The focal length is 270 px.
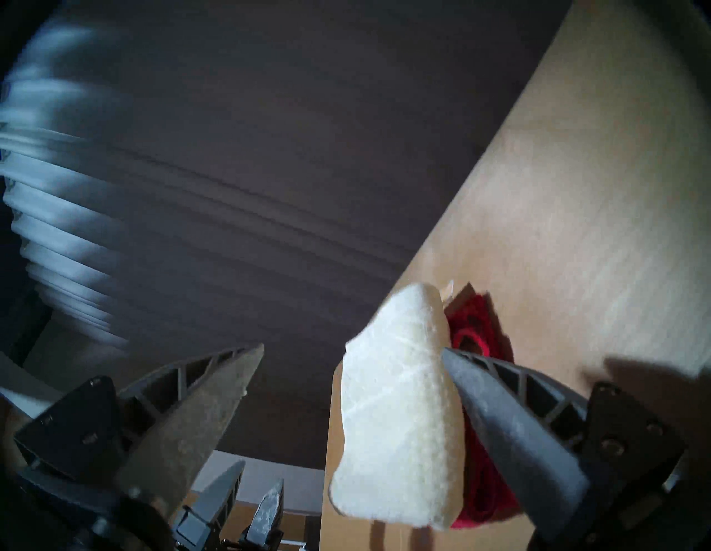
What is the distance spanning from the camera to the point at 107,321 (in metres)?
1.642

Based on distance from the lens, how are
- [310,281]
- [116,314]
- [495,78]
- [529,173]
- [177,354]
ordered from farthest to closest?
[177,354] > [116,314] > [310,281] > [495,78] > [529,173]

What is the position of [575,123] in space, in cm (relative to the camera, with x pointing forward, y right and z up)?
(20.3, 20.3, 13.6)

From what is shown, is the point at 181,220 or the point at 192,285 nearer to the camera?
the point at 181,220

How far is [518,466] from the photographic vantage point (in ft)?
0.191

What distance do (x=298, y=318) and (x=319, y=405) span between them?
1.115 metres

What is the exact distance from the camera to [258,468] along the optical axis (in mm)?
1167

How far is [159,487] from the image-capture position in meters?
0.052

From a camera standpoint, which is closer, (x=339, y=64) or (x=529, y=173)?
(x=529, y=173)

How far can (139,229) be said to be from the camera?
1.113 metres

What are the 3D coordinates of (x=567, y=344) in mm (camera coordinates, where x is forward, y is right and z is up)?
(169, 151, -50)

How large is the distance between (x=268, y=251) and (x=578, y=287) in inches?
43.58

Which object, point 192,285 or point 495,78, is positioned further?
point 192,285

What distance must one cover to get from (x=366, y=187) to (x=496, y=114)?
1.570 ft

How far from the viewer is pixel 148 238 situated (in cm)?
113.9

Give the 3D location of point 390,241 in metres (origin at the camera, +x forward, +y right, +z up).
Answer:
(1.080, 0.158, 0.130)

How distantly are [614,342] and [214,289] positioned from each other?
146.6 cm

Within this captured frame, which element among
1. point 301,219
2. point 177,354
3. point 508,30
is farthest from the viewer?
point 177,354

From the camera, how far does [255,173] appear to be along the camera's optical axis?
927mm

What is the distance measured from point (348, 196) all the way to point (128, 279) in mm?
1306

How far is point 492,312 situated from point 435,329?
80 mm

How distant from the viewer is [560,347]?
17.4cm

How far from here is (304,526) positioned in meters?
1.026
